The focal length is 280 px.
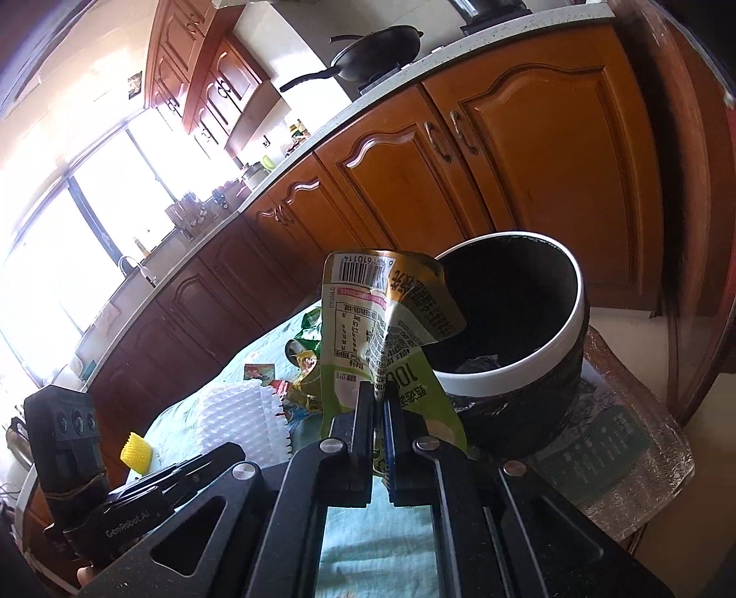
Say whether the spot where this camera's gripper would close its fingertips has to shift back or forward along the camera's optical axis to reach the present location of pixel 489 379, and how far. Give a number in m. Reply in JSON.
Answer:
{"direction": "forward", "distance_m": 0.051}

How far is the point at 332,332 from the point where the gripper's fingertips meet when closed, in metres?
0.035

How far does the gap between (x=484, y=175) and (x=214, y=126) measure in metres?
1.711

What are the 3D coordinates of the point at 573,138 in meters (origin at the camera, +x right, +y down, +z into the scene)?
(0.366, -0.322, 0.342)

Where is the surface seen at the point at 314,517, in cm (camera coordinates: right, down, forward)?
(-1.3, 4.6, 5.2)

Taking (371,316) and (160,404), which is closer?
(371,316)

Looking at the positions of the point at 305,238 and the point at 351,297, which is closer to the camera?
the point at 351,297

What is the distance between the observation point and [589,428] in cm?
26.8

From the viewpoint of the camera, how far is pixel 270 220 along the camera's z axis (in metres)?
1.252

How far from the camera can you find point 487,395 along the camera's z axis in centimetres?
19.3

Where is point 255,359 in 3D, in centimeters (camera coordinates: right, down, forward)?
(-20.5, 7.7, 46.4)

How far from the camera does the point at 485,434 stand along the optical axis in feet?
0.708

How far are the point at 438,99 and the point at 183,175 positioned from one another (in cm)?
203.1

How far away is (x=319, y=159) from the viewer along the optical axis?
0.771 meters

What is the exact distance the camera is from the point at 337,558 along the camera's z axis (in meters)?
0.143

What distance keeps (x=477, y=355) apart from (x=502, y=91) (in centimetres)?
47.5

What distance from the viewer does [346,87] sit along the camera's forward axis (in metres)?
0.798

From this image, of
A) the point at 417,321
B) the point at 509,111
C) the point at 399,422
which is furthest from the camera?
the point at 509,111

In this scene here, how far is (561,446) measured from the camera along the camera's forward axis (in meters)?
0.279

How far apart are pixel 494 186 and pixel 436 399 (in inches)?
22.78

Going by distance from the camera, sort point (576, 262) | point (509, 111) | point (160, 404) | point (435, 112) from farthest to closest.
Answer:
point (160, 404) > point (435, 112) > point (509, 111) > point (576, 262)

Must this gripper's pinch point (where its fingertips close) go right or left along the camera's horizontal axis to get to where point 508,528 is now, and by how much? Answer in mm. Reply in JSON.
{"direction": "right", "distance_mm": 31}

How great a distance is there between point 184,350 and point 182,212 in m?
0.894

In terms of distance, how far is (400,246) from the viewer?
891mm

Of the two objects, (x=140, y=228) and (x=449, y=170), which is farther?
(x=140, y=228)

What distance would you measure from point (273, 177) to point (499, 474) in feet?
3.732

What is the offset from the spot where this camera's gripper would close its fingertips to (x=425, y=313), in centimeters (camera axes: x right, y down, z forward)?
(2.0, -3.7, -1.6)
